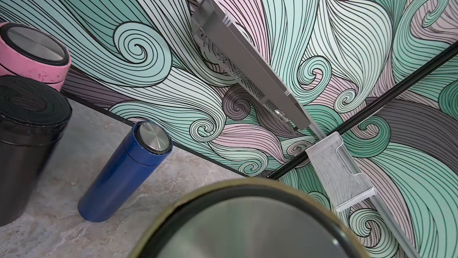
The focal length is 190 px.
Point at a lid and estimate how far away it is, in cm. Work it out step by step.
Pixel: (28, 110)
Opposite edges: (29, 78), (29, 145)
Size in pixels = 145 − 78 = 67 px
Physical size ≈ 6.9 cm
Distance from the camera = focal length × physical size / size in pixels = 190 × 6.9 / 67 = 19.6 cm
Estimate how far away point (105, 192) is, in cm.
32.0
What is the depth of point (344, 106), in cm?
78.1
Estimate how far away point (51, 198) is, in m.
0.337
